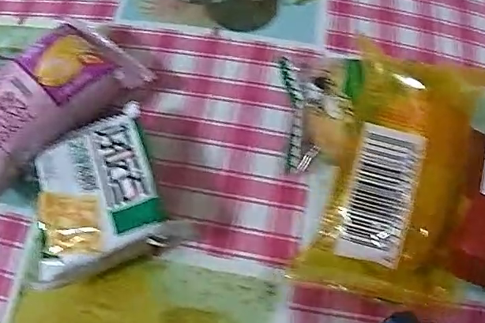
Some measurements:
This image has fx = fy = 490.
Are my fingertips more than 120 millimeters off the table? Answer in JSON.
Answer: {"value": false}
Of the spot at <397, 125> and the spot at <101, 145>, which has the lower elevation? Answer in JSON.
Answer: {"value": "spot at <101, 145>"}
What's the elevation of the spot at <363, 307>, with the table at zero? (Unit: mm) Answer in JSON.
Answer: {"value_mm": 0}
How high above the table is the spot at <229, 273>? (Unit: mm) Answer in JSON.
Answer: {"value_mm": 0}
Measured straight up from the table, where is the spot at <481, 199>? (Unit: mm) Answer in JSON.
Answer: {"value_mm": 26}
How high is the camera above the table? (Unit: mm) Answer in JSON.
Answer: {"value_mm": 201}
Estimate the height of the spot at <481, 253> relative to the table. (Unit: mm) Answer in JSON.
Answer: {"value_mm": 27}
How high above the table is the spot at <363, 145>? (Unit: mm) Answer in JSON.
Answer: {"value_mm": 46}
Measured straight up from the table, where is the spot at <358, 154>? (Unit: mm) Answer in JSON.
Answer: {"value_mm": 45}
